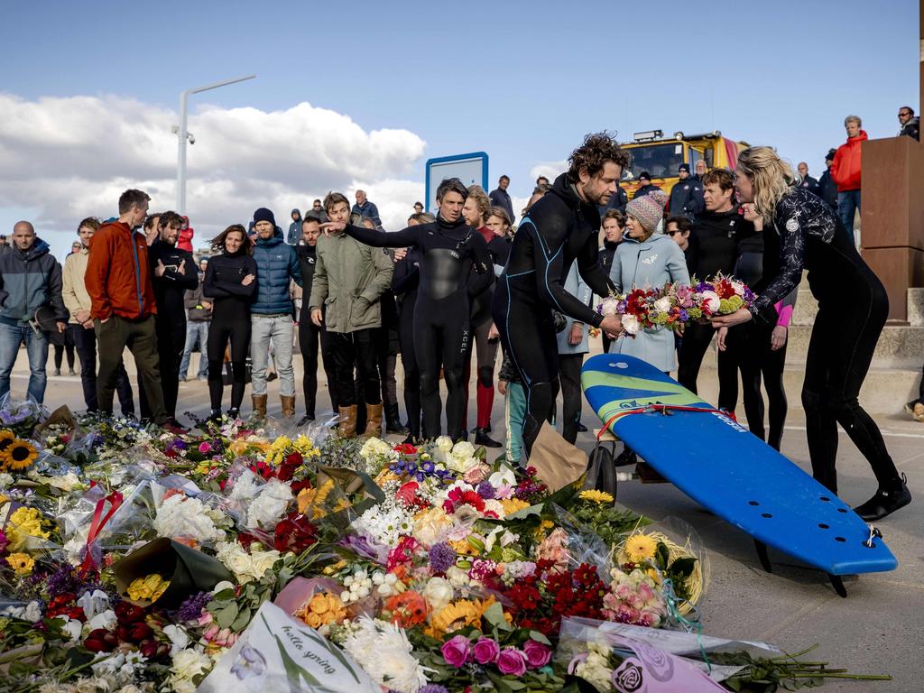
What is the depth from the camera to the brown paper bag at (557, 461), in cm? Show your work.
Opposite edges: (535, 439), (580, 477)
Actual size parallel to the image plane ≈ 27.7 cm
Size in pixels = √((580 − 535)² + (477 − 439)²) = 59 px
Focal length ≈ 840 px
Distance = focal length × actual size / size in pixels = 840 × 27.7 / 59 = 394.4 cm
